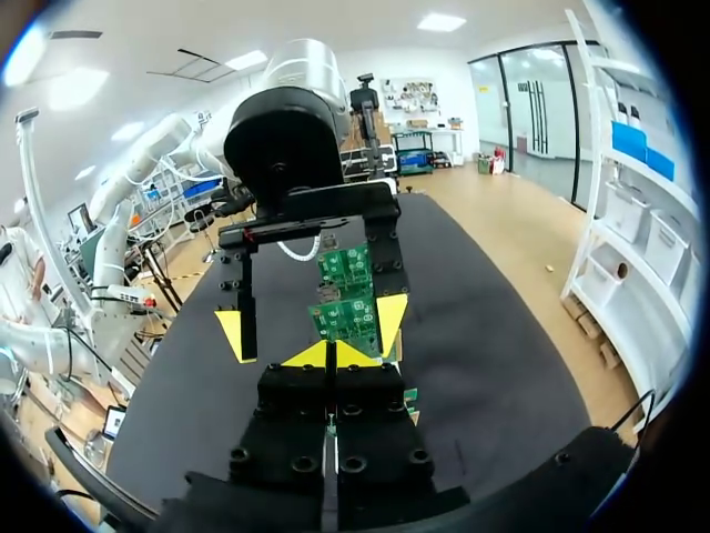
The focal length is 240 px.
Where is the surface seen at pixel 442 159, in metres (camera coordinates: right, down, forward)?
(1.803, -1.765, 3.619)

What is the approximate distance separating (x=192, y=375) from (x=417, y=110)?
4.60 m

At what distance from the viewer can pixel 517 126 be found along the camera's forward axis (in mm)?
2637

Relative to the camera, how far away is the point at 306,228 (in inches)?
6.75

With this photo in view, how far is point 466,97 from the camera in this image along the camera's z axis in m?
3.27

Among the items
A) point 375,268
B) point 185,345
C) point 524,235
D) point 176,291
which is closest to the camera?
point 375,268

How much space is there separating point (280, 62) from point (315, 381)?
28.7cm

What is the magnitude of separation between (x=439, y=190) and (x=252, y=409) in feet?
10.28

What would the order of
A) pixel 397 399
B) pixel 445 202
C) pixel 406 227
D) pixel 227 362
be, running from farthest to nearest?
pixel 445 202 → pixel 406 227 → pixel 227 362 → pixel 397 399

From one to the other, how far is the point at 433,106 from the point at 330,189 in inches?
181.80

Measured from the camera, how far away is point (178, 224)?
13.755 feet

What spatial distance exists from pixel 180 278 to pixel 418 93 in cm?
471.1

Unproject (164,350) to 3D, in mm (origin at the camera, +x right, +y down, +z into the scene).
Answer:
(-350, 183, 344)

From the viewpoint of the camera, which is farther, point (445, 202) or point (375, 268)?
point (445, 202)

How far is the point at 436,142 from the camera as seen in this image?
12.343ft

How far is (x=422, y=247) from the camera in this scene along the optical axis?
1.571 ft

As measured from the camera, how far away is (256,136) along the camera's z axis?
108mm

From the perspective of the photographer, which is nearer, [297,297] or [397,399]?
[397,399]

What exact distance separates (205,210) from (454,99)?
4.57 meters

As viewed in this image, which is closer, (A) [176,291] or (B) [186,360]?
(B) [186,360]

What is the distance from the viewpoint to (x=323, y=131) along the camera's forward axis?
113mm

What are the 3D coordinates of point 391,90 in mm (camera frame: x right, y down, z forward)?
(891, -2963, 3284)

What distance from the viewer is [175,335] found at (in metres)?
0.38
